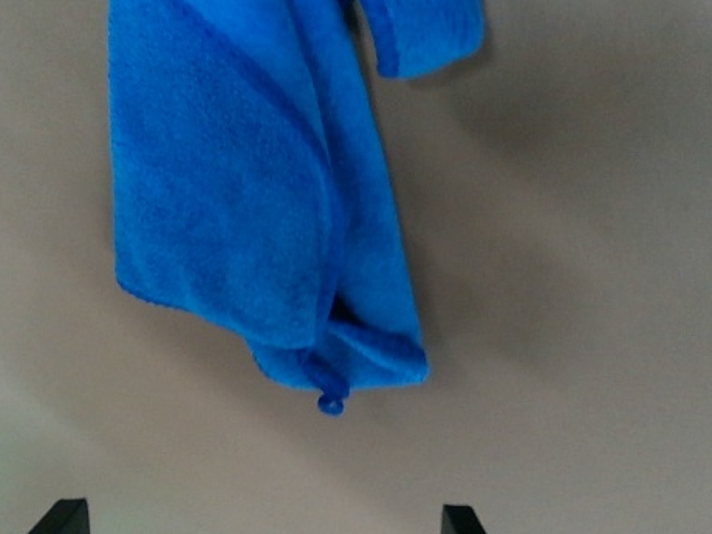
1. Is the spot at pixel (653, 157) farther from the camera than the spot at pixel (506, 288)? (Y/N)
N.
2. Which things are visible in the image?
A blue towel, a plain greyish-beige surface and the two dark tips of the gripper are visible.
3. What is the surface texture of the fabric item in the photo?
The fabric has a soft, fuzzy texture with a short pile.
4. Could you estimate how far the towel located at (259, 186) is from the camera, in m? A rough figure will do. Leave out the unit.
0.20
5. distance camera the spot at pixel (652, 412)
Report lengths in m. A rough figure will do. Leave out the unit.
0.21
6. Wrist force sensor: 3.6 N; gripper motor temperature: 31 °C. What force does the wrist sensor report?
The reading is 3.6 N.
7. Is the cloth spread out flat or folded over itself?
The cloth is folded over itself.
